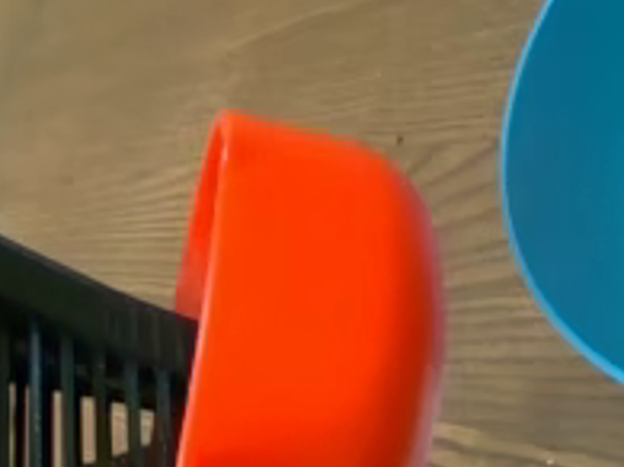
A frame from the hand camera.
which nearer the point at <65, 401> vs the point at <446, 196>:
The point at <65, 401>.
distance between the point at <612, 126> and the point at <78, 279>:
19.4 cm.
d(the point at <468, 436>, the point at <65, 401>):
26.4 cm.
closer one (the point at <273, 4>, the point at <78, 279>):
The point at <78, 279>.
